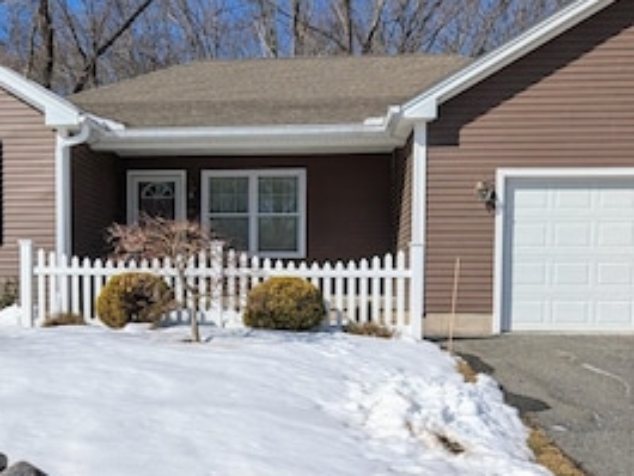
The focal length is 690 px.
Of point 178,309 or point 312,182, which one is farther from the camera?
point 312,182

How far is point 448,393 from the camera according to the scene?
5.58 m

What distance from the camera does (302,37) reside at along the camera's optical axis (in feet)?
73.1

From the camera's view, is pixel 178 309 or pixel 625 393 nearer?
pixel 625 393

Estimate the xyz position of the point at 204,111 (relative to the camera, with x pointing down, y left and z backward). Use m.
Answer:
(-2.05, 1.86, -10.99)

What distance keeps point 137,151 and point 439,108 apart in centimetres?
501

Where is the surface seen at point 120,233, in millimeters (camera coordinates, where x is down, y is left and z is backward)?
(-62, 2428, -8183)

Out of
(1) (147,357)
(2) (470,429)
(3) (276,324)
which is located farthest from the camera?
(3) (276,324)

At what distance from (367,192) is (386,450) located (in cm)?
781

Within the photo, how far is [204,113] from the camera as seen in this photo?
10.9m

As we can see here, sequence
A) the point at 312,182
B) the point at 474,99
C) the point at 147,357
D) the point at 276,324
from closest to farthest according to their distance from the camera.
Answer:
1. the point at 147,357
2. the point at 276,324
3. the point at 474,99
4. the point at 312,182

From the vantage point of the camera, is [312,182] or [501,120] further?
[312,182]

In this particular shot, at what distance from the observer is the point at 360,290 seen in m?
8.71

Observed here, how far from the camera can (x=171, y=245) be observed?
7.81m

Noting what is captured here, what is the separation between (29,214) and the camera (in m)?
9.42

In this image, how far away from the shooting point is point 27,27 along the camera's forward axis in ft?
69.6

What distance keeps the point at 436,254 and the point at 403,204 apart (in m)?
1.39

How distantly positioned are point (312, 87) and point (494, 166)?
4.28 meters

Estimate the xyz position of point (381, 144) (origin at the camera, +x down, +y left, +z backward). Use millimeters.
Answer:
(-1464, -942, -11113)

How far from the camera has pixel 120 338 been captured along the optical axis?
23.9ft

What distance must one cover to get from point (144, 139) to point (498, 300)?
5.52 metres

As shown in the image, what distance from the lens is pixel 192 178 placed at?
11639mm

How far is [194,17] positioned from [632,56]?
16.6m
